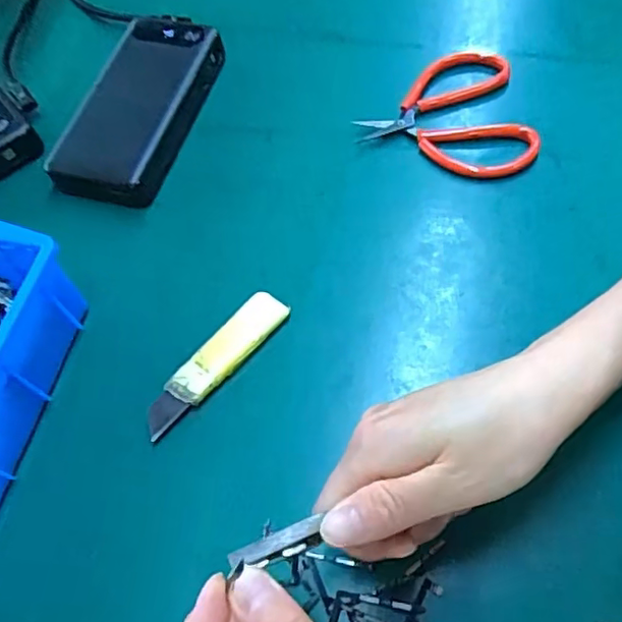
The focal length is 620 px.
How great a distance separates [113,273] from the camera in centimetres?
42.8

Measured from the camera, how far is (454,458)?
0.761ft

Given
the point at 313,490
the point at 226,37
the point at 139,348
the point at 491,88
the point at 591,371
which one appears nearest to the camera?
the point at 591,371

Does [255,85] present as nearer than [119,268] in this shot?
No

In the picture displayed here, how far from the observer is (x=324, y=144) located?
0.455 meters

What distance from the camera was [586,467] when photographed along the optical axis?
31.2 centimetres

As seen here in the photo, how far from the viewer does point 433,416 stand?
0.242 meters

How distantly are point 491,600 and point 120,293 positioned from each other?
11.52 inches

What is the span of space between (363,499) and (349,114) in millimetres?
309

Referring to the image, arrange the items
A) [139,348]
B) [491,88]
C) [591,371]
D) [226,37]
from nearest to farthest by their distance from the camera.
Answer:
[591,371] < [139,348] < [491,88] < [226,37]

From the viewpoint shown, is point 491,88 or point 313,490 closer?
point 313,490

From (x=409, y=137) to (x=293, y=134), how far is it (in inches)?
3.38

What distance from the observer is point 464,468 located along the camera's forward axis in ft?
0.759

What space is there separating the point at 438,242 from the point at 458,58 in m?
0.165

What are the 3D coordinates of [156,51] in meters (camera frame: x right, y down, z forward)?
(-0.113, -0.192, 0.483)

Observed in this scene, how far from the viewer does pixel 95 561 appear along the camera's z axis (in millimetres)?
329

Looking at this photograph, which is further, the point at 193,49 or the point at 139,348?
the point at 193,49

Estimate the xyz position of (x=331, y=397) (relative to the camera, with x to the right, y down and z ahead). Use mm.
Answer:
(12, 50, 353)

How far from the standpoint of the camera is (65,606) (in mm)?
320

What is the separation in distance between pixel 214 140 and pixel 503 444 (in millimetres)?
332

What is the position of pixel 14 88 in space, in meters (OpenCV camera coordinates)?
(-0.220, -0.165, 0.493)

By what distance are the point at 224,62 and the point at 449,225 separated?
23.0cm

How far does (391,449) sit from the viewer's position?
0.238 meters
